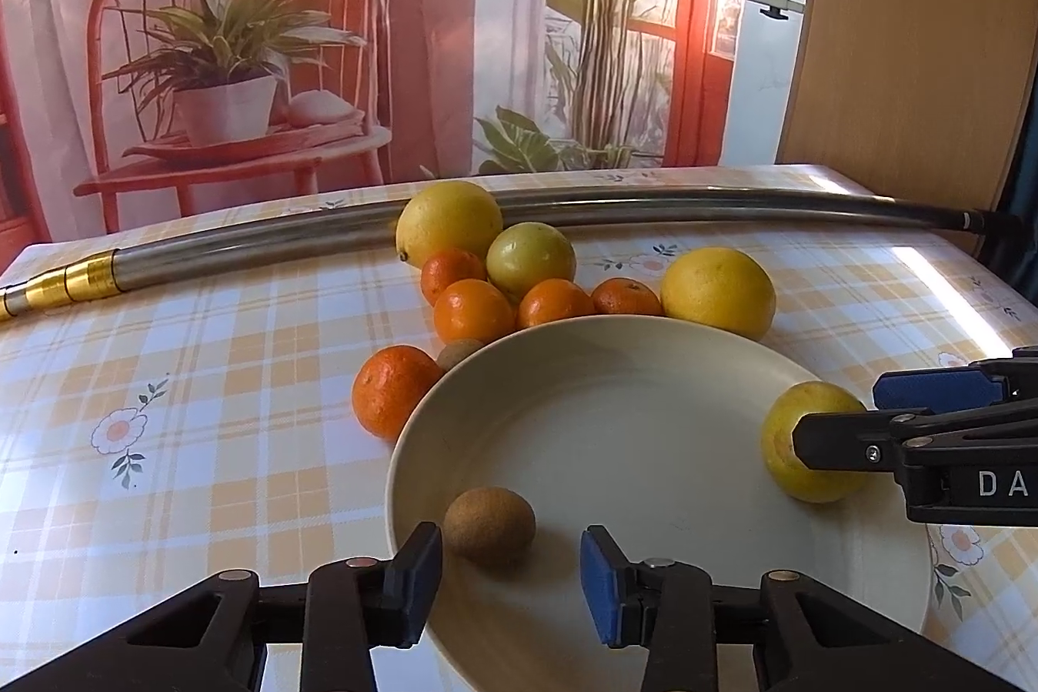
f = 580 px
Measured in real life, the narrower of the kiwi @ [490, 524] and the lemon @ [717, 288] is the kiwi.
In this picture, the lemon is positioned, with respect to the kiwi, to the right.
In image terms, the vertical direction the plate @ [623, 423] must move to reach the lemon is up.
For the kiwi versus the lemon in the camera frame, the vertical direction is down.
